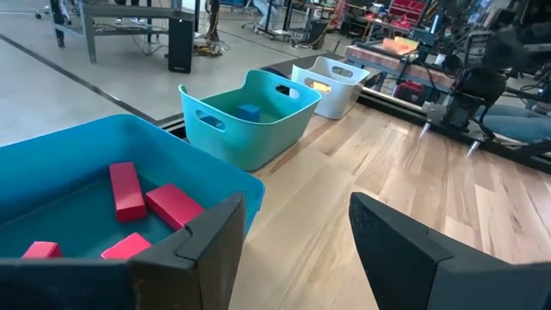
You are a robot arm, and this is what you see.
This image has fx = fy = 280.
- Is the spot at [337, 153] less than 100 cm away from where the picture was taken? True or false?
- True
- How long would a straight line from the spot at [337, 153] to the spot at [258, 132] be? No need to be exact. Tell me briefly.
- Best guess: 19 cm.
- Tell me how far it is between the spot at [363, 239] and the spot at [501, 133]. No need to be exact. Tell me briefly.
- Close to 70 cm.
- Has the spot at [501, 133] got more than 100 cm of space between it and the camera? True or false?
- False
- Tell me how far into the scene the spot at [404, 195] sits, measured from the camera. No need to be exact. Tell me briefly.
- Somewhere near 39 cm.
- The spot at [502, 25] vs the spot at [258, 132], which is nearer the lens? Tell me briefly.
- Looks like the spot at [258, 132].
